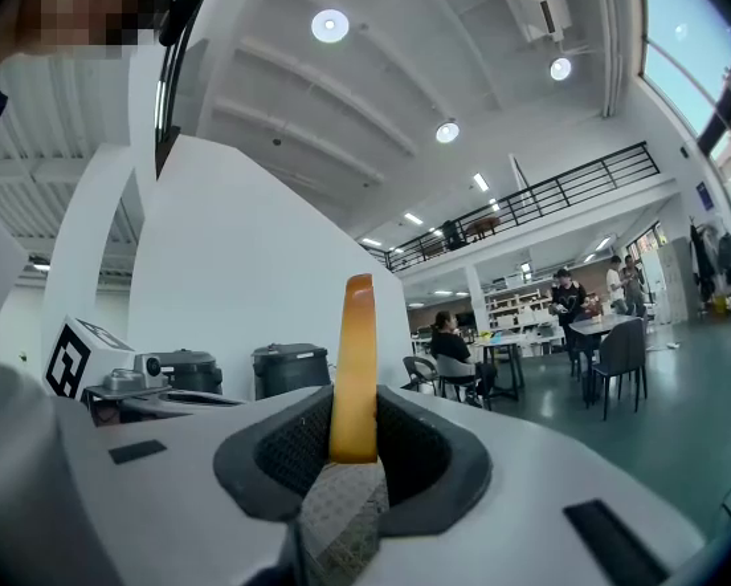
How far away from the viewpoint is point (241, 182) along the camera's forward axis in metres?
1.870

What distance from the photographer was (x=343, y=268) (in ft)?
9.053

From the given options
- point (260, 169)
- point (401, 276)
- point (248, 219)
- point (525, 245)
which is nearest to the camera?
point (248, 219)

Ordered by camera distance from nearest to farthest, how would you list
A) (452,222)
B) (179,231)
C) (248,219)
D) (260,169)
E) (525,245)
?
1. (179,231)
2. (248,219)
3. (260,169)
4. (525,245)
5. (452,222)

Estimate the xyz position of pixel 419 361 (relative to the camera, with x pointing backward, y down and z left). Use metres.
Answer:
(-2.764, 0.980, -0.774)

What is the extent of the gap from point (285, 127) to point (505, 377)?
6.598 metres

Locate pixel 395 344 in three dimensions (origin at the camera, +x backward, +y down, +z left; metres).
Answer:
(-3.201, 0.831, -0.488)

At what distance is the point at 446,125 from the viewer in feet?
10.535

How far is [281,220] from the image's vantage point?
2181 millimetres

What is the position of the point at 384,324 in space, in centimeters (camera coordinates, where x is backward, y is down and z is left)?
(-312.7, 49.1, -30.4)

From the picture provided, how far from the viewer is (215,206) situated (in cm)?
160.6

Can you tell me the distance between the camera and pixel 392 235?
324.97 inches

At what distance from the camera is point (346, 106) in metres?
3.603

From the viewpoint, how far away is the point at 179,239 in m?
1.317

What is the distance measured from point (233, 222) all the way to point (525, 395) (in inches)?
151.84

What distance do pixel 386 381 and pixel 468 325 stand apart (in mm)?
6681

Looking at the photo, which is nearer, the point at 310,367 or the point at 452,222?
the point at 310,367

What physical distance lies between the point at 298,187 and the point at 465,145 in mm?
5114

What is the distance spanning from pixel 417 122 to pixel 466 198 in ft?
10.912

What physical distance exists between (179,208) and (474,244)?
5222mm

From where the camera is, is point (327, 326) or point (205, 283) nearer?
point (205, 283)

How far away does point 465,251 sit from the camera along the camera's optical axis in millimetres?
4465

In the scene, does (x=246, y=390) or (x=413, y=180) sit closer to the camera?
(x=246, y=390)
